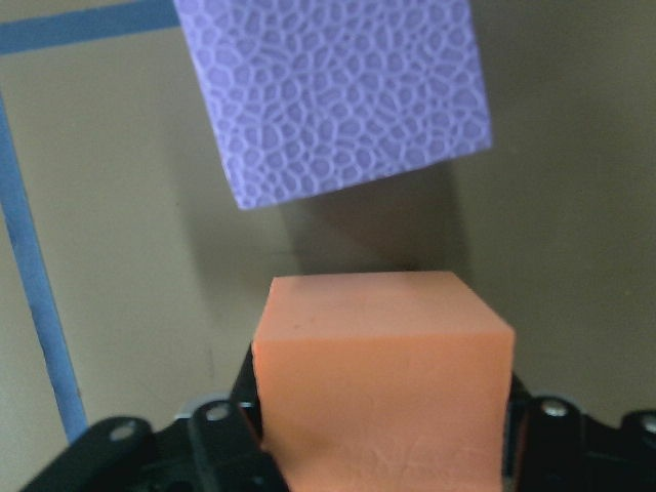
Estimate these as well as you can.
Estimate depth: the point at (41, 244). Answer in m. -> 0.177 m
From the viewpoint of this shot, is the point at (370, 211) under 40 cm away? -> yes
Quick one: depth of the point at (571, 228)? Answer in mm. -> 173 mm
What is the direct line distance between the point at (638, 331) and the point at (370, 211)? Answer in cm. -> 11.2 cm
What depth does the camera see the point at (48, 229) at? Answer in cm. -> 17.6 cm
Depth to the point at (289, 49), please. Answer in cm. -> 10.0 cm
